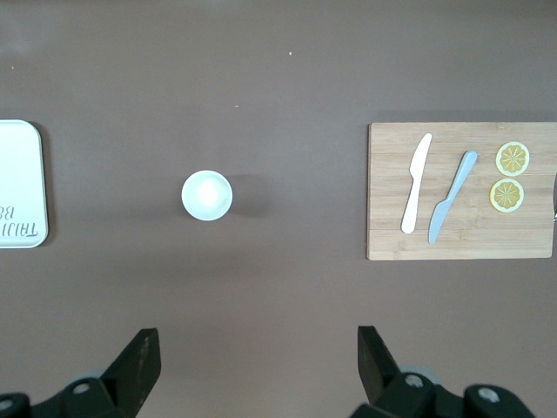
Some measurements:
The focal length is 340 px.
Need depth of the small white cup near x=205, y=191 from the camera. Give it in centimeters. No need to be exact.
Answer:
51 cm.
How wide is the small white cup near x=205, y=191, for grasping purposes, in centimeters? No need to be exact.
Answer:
8 cm.
